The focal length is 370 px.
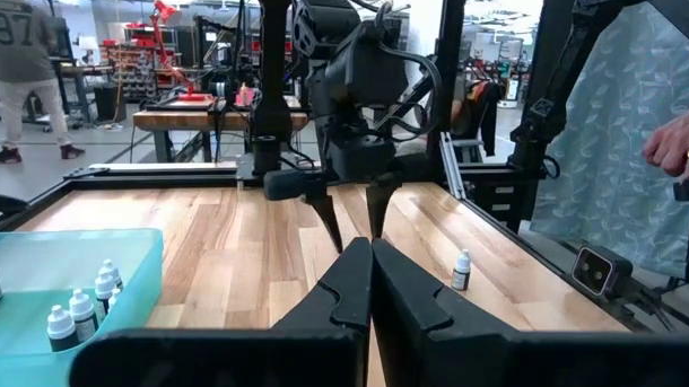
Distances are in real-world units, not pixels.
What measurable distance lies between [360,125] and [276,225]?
278 mm

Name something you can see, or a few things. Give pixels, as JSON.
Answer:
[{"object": "person", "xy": [24, 66]}]

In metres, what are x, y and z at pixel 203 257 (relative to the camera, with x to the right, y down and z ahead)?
(-0.187, 0.085, 0.483)

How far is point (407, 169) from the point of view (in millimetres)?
417

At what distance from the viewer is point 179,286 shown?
420mm

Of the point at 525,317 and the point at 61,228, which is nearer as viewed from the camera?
the point at 525,317

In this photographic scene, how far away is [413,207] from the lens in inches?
26.50

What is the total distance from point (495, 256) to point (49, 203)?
2.406ft

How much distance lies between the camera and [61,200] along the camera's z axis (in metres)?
0.650

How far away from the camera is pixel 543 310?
1.304 ft

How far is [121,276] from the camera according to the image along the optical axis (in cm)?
40.1

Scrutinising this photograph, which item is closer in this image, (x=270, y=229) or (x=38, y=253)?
(x=38, y=253)

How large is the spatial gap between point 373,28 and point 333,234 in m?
0.224

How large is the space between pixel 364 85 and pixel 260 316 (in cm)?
25.1

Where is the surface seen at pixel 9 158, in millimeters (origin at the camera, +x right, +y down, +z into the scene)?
(-3021, -316, 3237)

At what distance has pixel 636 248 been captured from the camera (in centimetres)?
157.8

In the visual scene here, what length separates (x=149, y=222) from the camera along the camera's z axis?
579 millimetres

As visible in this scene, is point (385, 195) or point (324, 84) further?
point (385, 195)
